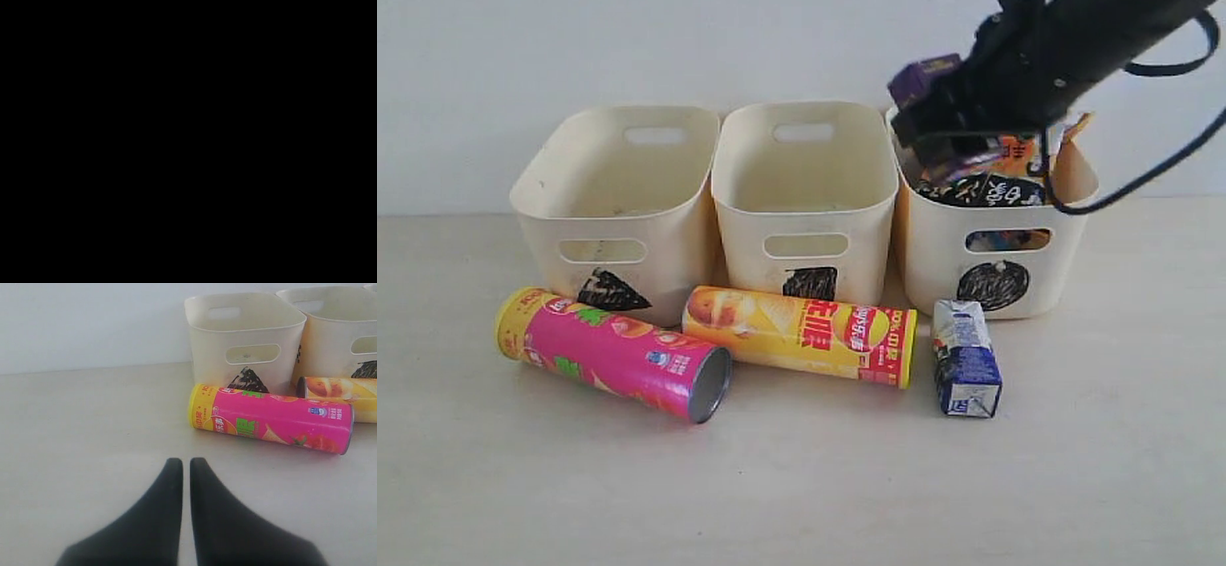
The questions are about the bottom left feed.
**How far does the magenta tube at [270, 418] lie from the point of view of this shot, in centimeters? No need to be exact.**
38 cm

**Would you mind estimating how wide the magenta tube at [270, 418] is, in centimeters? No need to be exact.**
6 cm

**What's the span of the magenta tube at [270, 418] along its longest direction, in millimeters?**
208 mm

